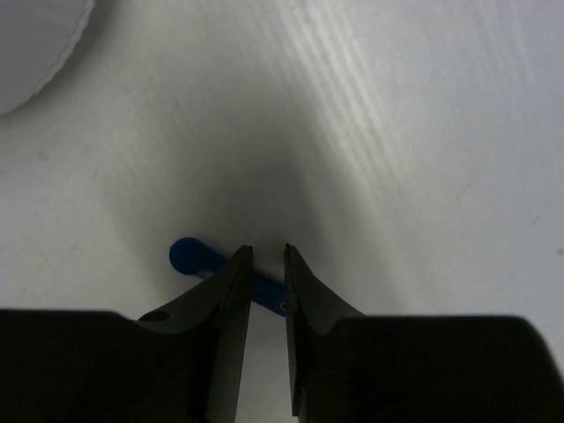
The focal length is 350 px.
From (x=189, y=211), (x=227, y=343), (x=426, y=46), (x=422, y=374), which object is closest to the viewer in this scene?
(x=422, y=374)

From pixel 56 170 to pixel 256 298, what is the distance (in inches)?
3.91

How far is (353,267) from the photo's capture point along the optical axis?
150 millimetres

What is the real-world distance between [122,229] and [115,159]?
0.100ft

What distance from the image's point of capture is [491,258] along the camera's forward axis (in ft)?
0.48

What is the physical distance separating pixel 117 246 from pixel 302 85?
0.10m

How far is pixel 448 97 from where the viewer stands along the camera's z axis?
12.8 cm

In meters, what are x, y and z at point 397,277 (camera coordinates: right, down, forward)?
(0.051, 0.027, 0.151)

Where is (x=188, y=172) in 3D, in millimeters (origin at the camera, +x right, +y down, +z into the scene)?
(-38, -18, 140)

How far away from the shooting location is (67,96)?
0.434 feet

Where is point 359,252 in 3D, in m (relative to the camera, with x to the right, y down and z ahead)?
(0.033, 0.015, 0.148)

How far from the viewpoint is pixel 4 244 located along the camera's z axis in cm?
15.3

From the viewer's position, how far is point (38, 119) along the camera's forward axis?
13.5 centimetres

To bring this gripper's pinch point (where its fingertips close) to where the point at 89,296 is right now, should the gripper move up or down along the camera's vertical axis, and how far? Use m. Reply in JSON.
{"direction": "down", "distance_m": 0.021}

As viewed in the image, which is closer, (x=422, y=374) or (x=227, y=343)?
(x=422, y=374)

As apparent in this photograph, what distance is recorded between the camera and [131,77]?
0.424 feet

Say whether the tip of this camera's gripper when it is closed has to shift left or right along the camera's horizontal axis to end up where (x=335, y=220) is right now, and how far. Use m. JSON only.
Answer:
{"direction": "right", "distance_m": 0.028}

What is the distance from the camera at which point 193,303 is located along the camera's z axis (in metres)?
0.08

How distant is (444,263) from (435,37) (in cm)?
9.0

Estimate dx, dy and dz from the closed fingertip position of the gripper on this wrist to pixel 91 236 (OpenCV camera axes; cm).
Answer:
(-7.7, -0.8, 0.1)

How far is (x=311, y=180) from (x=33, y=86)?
113 mm

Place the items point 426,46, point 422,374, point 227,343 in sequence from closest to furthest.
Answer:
point 422,374 < point 227,343 < point 426,46

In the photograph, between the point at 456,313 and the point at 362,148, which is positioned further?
the point at 456,313

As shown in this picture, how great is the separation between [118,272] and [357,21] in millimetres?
142

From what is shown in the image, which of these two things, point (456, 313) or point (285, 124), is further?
point (456, 313)

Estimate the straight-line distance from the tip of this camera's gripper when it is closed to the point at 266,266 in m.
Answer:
0.006

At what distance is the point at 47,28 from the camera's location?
0.12 metres
